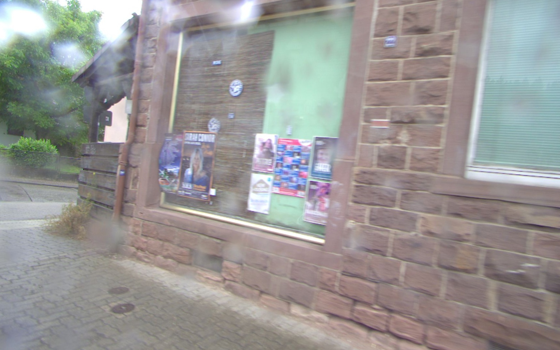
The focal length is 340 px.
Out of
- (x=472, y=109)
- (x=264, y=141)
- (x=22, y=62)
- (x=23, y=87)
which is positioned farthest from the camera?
(x=23, y=87)

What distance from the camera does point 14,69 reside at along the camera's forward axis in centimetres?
1964

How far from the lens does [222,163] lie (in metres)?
4.24

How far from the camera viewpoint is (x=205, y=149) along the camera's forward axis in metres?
4.36

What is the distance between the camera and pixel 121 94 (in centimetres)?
656

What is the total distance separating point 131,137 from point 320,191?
727 centimetres

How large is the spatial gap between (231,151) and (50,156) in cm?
1798

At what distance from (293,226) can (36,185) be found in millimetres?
16732

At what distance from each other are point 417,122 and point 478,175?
25.7 inches

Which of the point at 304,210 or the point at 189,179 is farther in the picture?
the point at 189,179

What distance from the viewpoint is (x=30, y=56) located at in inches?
795

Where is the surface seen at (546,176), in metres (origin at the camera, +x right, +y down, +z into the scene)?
(2.04, 0.01, 2.50)

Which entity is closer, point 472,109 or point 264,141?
point 472,109

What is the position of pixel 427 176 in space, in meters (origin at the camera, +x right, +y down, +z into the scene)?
(1.22, 0.01, 2.74)

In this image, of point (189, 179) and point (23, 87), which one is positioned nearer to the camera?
point (189, 179)

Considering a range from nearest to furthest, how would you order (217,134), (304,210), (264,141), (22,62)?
(304,210), (264,141), (217,134), (22,62)

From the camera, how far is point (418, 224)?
268cm

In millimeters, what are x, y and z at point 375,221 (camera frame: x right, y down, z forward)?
(829, 389, 2891)

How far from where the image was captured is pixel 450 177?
2.63m

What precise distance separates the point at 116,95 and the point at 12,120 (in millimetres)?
23071

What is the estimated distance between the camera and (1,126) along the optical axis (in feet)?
83.8

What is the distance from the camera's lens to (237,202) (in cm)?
413

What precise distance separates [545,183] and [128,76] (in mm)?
6572
